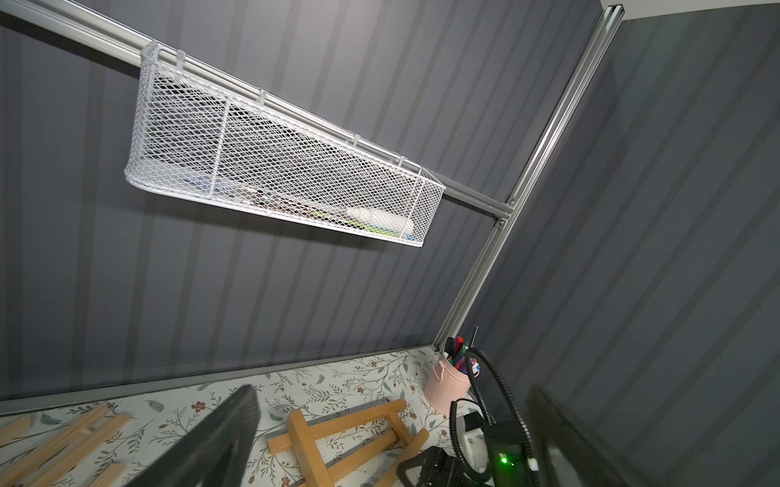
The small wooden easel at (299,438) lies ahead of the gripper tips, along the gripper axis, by 7 in.
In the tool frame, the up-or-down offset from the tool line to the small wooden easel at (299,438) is 14 in down.
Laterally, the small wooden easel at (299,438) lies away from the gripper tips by 5 in left.
